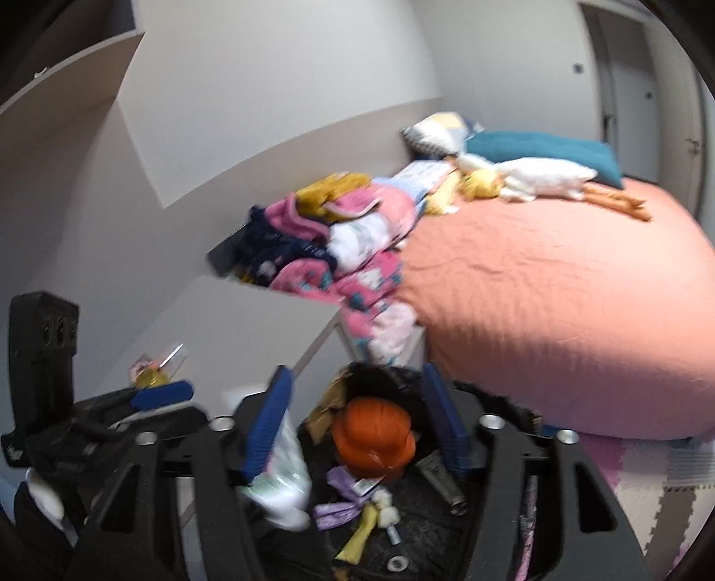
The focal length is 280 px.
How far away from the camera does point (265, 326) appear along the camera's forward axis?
43.0cm

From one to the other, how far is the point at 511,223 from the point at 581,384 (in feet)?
2.239

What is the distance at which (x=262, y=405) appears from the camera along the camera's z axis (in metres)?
0.094

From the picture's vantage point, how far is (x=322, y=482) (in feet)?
1.373

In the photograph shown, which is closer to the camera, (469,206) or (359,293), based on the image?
(359,293)

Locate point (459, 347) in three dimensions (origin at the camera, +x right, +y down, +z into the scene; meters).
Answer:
(0.286, 0.129, 0.730)

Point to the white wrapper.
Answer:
[281, 482]

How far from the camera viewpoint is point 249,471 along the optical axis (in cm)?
6.7

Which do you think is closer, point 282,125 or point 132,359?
point 132,359

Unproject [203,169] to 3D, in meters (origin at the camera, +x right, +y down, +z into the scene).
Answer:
(-0.430, -0.367, 0.610)

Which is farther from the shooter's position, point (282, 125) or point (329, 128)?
point (329, 128)

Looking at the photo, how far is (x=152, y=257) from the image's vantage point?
54.6cm

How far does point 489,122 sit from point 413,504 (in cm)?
275.4

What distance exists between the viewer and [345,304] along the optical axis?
2.309ft

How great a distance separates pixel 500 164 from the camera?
1188 mm

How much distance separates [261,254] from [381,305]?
1.154 feet

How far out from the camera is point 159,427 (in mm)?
101

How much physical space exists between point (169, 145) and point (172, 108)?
0.376 ft
